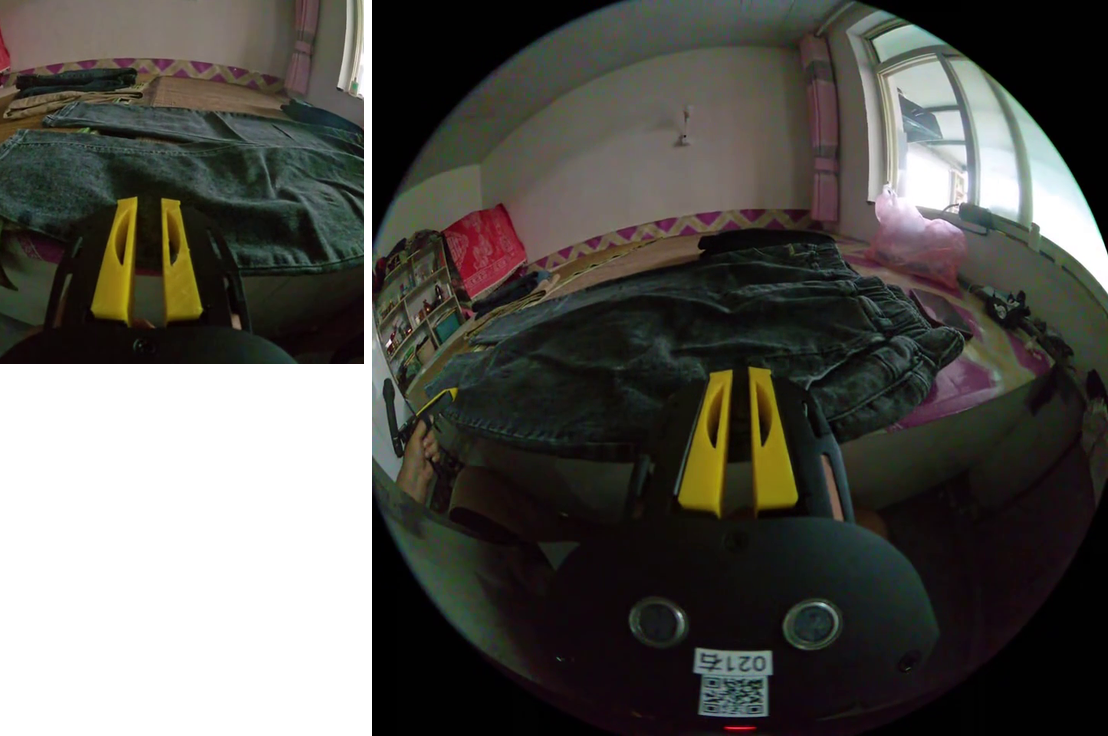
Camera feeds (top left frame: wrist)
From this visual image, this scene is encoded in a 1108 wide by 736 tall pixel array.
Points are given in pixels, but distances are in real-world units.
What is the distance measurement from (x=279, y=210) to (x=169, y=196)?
0.143m

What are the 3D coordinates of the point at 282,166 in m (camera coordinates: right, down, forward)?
(0.183, -0.029, 0.332)

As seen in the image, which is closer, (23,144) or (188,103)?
(23,144)

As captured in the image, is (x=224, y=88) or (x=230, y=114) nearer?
(x=230, y=114)

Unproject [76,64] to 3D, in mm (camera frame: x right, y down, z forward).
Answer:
(-1224, -1481, 1909)

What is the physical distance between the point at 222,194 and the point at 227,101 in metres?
0.805

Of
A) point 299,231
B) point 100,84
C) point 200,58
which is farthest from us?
point 200,58

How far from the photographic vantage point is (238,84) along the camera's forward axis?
2.030 m

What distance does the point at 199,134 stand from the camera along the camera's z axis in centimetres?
45.8

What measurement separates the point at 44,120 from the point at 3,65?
8.644 feet

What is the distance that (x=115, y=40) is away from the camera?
181.8 cm

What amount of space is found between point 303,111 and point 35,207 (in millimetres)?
996

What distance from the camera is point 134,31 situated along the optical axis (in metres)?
1.778

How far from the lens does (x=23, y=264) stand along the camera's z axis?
0.555 ft

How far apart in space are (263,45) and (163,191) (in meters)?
2.483

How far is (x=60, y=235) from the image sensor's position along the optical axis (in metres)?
0.162

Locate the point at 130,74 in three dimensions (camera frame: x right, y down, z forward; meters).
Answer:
(-0.171, -0.392, 0.624)

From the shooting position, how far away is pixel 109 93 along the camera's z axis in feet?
1.977

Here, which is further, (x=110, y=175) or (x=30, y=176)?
(x=110, y=175)

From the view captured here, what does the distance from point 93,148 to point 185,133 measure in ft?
0.705

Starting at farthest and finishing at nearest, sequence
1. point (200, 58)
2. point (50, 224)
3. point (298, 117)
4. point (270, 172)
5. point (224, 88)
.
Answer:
point (200, 58), point (224, 88), point (298, 117), point (270, 172), point (50, 224)

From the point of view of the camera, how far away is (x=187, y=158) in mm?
321

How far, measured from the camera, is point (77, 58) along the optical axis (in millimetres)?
1867
